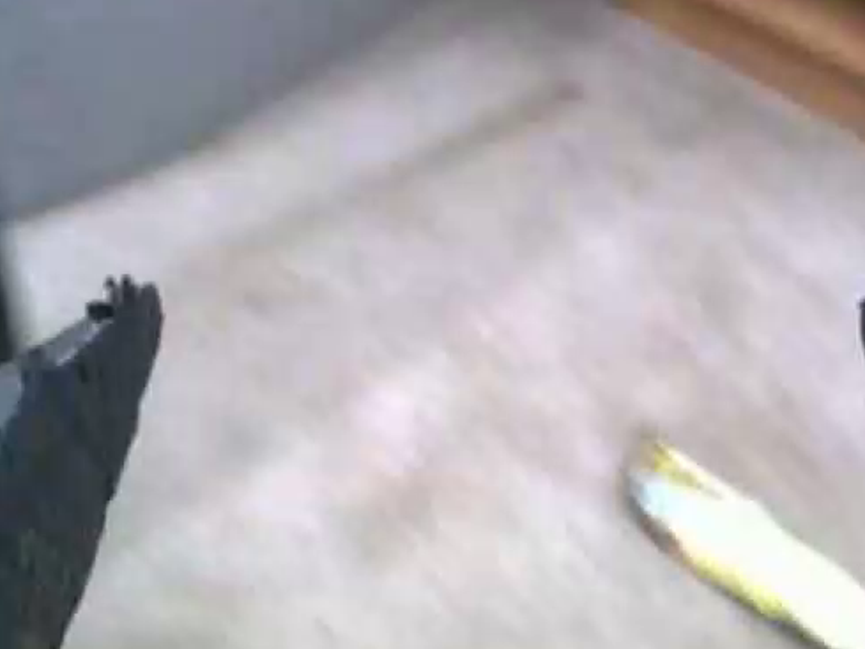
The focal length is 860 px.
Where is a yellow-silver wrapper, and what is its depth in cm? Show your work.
Position in the image: (768, 557)
Edge pixels: (744, 605), (793, 534)
Span in pixels = √((793 - 744)² + (605 - 534)²) = 86 px
Real span ≈ 5.4 cm
Depth = focal length × real span / span in pixels = 860 × 5.4 / 86 = 54.0 cm
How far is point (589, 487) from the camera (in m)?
0.63
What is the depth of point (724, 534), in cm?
58.9
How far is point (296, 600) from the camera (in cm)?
54.6
